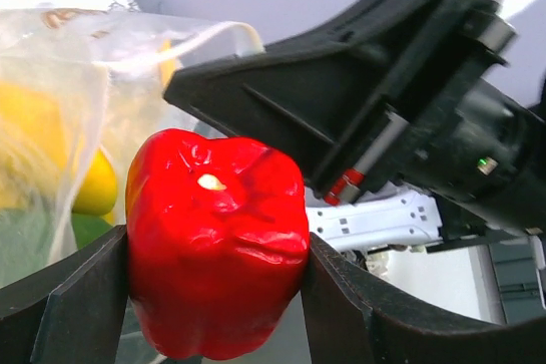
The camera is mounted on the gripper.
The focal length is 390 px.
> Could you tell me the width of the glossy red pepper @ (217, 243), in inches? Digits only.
2.2
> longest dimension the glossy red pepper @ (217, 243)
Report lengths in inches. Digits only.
3.2
